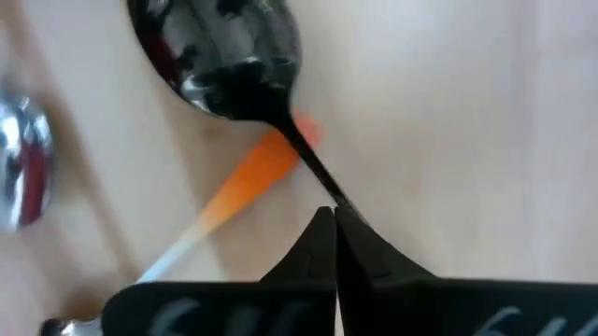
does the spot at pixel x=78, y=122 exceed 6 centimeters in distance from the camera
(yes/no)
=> yes
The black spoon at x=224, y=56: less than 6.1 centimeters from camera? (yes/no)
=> no
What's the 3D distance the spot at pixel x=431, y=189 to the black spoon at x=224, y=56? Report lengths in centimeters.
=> about 9.2 centimeters
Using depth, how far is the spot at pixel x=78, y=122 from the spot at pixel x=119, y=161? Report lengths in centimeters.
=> about 2.0 centimeters
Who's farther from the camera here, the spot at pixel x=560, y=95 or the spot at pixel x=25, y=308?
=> the spot at pixel x=25, y=308
